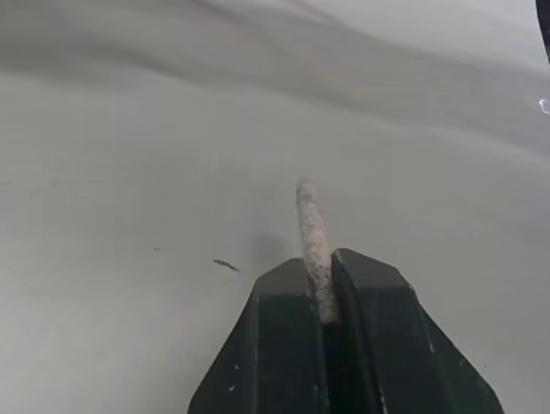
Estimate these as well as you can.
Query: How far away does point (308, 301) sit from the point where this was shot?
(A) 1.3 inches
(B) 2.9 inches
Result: (B)
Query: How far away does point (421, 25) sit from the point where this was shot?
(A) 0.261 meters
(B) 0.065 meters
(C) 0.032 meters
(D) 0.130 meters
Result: (A)
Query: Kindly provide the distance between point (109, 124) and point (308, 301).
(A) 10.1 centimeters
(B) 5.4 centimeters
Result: (A)
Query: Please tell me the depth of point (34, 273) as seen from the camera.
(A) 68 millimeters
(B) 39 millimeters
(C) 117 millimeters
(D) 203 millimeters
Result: (C)
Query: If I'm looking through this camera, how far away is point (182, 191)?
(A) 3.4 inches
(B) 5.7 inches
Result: (B)
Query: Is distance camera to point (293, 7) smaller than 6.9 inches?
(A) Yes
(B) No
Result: (B)
